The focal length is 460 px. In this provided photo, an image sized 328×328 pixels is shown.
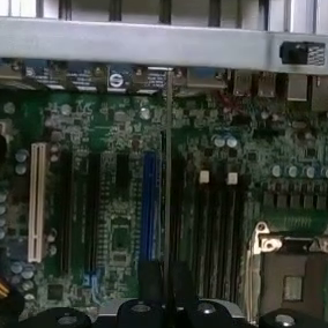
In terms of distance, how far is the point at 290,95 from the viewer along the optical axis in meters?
0.323

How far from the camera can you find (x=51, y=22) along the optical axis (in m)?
0.179

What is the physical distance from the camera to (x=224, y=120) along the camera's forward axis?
0.347 m

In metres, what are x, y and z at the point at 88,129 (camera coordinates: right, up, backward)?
(-0.057, 0.026, -0.335)

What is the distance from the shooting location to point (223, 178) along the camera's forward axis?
34.1 cm

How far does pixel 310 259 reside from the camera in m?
0.364

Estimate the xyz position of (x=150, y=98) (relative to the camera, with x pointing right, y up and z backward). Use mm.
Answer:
(-10, 49, -339)

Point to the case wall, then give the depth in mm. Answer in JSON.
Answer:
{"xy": [106, 39], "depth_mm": 183}

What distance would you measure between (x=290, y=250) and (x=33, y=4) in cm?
27.5

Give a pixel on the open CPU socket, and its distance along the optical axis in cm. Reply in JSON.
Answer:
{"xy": [294, 271], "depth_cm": 36.3}

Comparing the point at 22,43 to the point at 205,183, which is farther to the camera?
the point at 205,183

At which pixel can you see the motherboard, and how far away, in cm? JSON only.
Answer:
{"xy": [106, 201], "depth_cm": 34.2}

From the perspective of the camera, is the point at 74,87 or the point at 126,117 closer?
the point at 74,87

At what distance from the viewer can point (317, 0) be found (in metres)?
0.370

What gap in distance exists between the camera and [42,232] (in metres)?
0.324

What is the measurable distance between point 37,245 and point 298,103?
0.221 meters

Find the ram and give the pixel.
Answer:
(169, 166)

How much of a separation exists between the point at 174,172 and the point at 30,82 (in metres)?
0.135

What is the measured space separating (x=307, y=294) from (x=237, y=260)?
0.206 feet

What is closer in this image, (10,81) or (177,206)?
(10,81)

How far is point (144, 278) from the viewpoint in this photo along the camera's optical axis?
0.449ft
